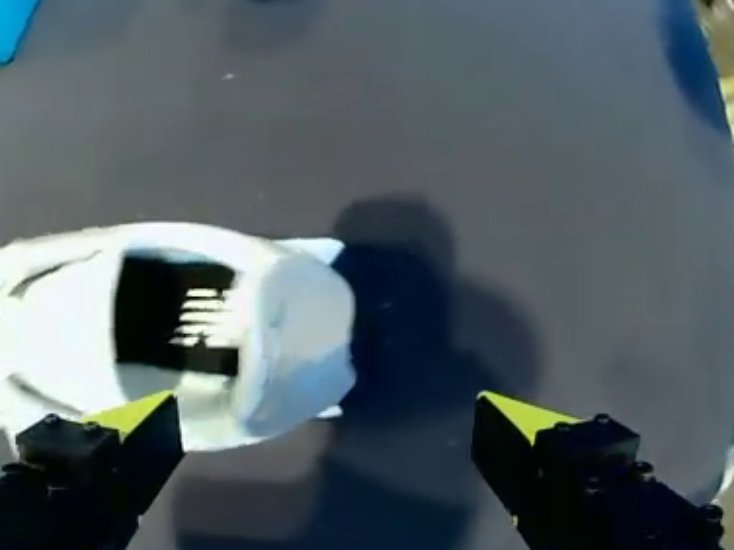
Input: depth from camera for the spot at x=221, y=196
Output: About 8.9 inches.
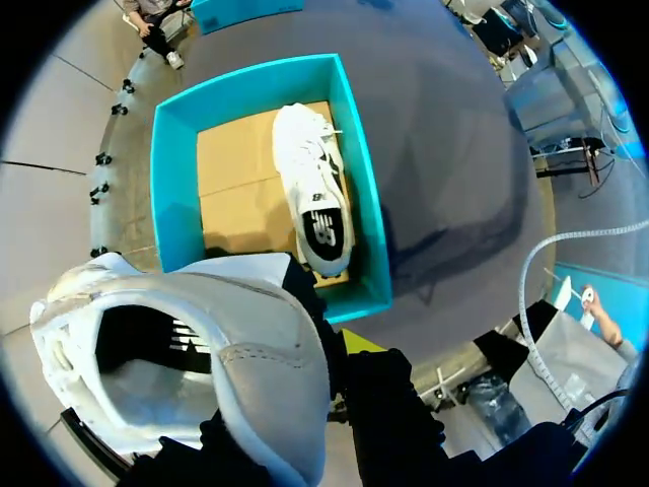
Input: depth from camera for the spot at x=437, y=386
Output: About 51.1 inches.
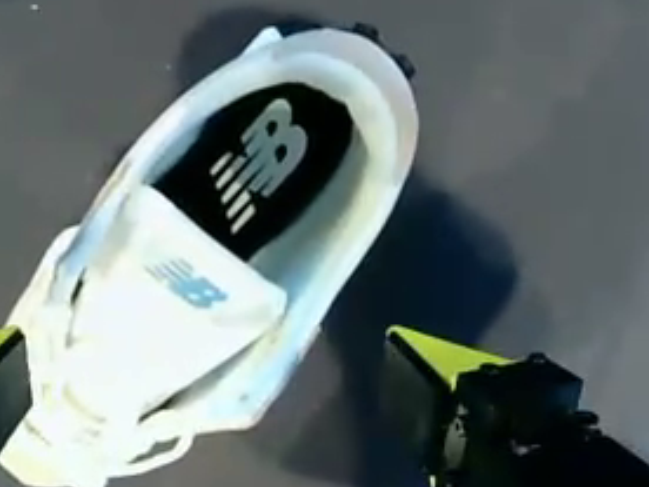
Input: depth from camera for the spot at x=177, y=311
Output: About 6.5 inches.
